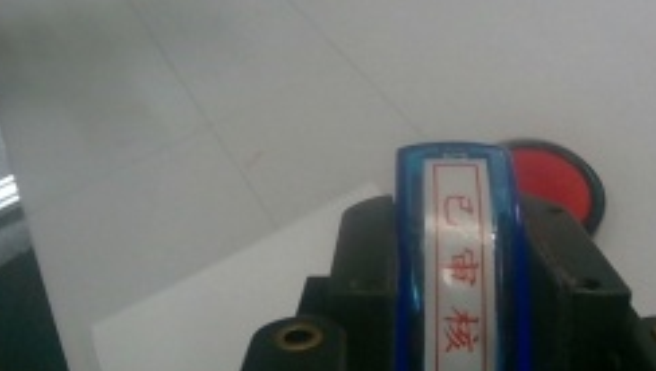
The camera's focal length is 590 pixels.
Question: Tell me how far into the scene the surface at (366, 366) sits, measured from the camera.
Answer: Somewhere near 7 cm.

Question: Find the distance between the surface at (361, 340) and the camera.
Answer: It's about 7 cm away.

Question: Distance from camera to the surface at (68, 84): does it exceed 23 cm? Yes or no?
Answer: Yes

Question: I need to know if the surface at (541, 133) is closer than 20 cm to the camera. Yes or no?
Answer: No

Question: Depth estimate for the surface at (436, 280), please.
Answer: The depth is 8 cm.

